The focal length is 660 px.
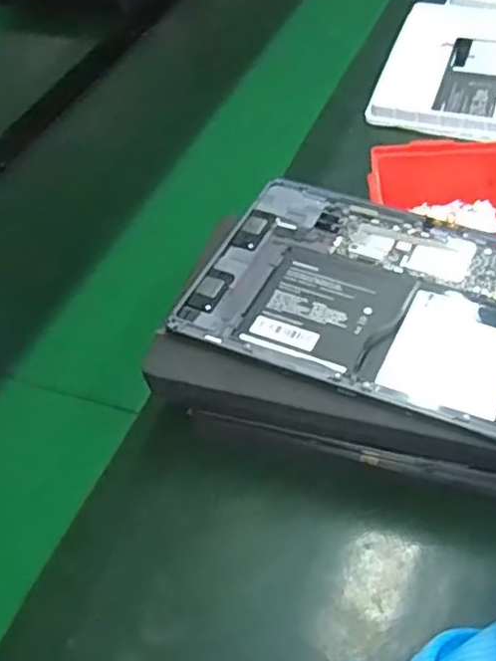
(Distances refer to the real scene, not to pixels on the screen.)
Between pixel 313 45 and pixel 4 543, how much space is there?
2.375 ft

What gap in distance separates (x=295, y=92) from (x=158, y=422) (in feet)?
1.574

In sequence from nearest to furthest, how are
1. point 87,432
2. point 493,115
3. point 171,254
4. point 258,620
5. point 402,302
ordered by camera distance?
point 258,620 < point 402,302 < point 87,432 < point 171,254 < point 493,115

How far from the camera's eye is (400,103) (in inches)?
28.60

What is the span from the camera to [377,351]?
1.318 feet

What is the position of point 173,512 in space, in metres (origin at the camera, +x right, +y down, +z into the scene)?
(-0.049, 0.122, 0.440)

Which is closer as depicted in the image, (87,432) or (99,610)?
(99,610)

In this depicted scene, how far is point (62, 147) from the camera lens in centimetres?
85.3

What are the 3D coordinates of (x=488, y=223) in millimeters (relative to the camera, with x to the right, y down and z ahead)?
(216, -95, 582)

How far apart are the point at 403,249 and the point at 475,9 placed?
55.5cm

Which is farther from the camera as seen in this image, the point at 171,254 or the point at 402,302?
the point at 171,254

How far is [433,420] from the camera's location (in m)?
0.369

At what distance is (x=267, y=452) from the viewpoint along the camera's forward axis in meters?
0.441

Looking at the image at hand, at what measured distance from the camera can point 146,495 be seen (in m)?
0.449

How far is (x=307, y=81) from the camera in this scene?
81.6 cm

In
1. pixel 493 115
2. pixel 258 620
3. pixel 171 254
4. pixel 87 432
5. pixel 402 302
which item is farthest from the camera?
pixel 493 115

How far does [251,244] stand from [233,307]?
6.1 centimetres

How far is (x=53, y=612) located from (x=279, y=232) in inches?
11.55

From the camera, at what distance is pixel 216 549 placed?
420mm

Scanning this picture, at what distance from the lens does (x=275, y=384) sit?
40.6cm

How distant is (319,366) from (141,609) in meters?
0.185

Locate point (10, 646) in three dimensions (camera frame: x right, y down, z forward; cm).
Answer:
(-13.8, 18.5, 38.9)

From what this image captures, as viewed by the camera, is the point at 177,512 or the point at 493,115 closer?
the point at 177,512
